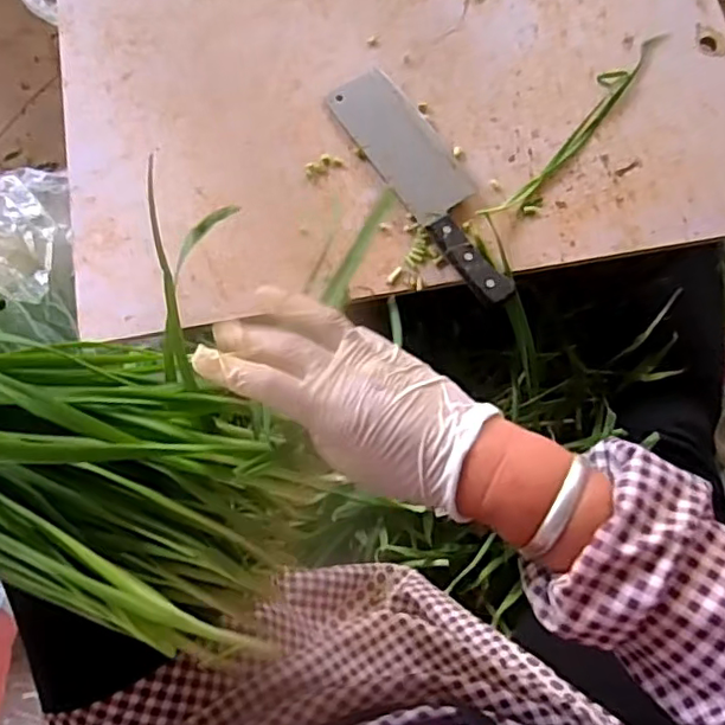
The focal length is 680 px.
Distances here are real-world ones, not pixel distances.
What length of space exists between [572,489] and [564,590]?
0.049m

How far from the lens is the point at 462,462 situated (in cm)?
34.8

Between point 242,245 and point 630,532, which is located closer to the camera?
point 630,532

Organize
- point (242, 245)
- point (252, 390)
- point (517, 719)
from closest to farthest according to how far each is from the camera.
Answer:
point (252, 390)
point (517, 719)
point (242, 245)

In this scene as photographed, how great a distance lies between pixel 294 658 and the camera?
464mm

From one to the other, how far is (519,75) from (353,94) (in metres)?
0.171

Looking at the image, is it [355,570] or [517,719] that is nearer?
[517,719]

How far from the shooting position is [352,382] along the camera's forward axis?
361 mm

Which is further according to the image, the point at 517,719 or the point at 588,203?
the point at 588,203

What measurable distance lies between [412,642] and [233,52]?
57.9 cm

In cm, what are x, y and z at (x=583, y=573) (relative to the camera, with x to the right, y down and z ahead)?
(10.3, 9.8, 32.1)

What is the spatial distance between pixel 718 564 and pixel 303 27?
620mm

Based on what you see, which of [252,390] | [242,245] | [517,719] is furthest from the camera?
[242,245]

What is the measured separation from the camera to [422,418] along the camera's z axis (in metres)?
0.357

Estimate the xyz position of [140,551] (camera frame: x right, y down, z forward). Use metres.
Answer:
(-0.123, 0.105, 0.379)

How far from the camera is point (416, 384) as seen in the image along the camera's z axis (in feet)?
1.231

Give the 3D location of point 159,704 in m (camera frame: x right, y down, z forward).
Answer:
(-0.120, 0.202, 0.407)

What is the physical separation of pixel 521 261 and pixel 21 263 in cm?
49.1

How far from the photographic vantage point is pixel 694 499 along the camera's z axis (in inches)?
13.33

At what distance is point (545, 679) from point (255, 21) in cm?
66.0

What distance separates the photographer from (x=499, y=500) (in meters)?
0.342

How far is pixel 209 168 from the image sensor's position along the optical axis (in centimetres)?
65.5

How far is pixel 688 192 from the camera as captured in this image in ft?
2.141
